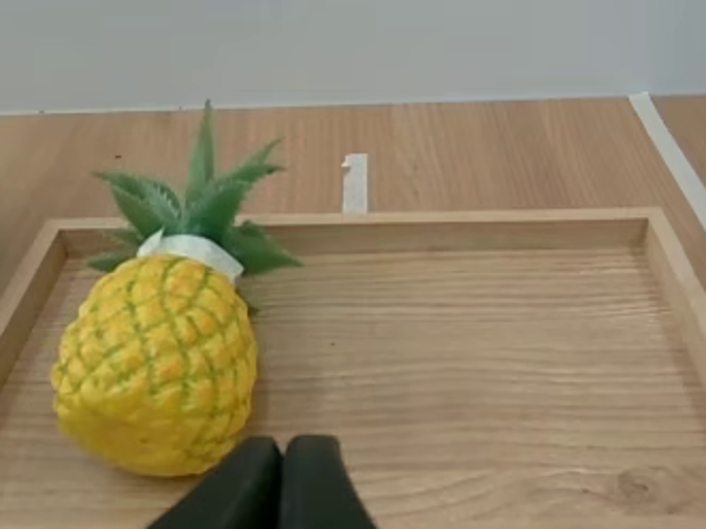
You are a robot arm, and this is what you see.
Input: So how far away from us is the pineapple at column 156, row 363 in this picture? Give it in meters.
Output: The pineapple at column 156, row 363 sits about 0.229 m away.
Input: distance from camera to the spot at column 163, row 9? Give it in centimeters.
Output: I'd say 45.4 cm.
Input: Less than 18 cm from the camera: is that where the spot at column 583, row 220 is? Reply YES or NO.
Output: NO.
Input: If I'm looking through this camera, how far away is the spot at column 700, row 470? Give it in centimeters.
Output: Somewhere near 25.5 cm.
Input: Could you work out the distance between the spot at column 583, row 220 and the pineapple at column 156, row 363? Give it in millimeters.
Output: I get 192 mm.
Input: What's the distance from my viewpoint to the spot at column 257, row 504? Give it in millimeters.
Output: The camera is 91 mm from the spot at column 257, row 504.
